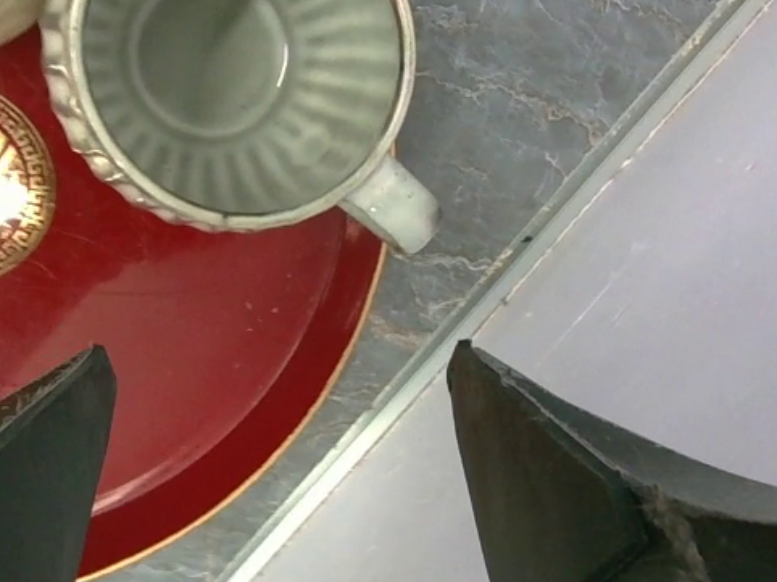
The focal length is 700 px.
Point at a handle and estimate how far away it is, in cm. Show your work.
Location: (394, 207)
Edges: (374, 232), (421, 185)
Apparent size = √((421 - 374)² + (232 - 185)²) = 66 px
Actual size ≈ 1.9 cm
Depth = focal length × actual size / apparent size = 700 × 1.9 / 66 = 20.2 cm
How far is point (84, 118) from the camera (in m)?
0.166
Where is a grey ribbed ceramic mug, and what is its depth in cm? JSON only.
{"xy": [228, 29], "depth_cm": 23.7}
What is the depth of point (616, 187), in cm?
32.3
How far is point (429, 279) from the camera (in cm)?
29.1
